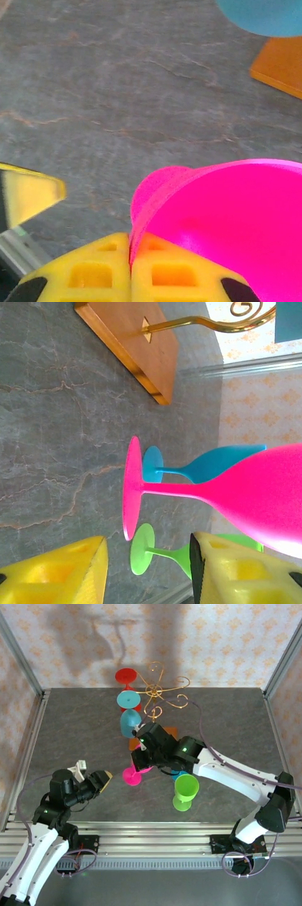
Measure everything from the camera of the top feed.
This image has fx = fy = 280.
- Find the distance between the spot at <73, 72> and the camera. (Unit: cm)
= 40.2
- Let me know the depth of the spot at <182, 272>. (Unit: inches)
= 2.9
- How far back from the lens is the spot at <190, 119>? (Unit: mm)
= 337
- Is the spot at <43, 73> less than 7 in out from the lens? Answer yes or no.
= no
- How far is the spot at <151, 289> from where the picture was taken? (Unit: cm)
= 6.1
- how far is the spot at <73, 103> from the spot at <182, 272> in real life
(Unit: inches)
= 13.9
